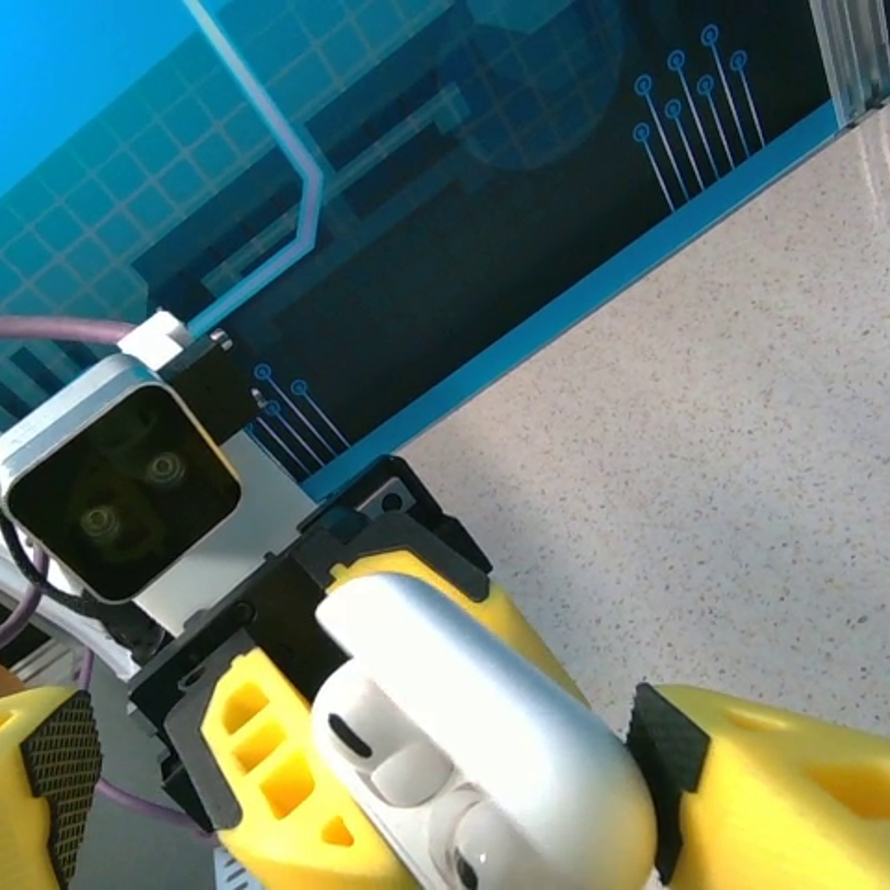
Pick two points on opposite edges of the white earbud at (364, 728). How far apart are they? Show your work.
True span ~ 2.3 cm
Endpoints: (322, 686), (432, 796)
Span in pixels = sqrt((432 - 322)**2 + (796 - 686)**2) = 156 px
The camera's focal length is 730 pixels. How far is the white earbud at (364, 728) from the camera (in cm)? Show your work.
Depth = focal length * true span / span in pixels = 730 * 2.3 / 156 = 10.8 cm
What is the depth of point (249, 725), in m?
0.143
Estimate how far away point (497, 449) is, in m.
0.662
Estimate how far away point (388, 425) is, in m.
0.809
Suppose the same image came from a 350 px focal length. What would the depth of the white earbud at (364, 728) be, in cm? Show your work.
Depth = focal length * true span / span in pixels = 350 * 2.3 / 156 = 5.2 cm
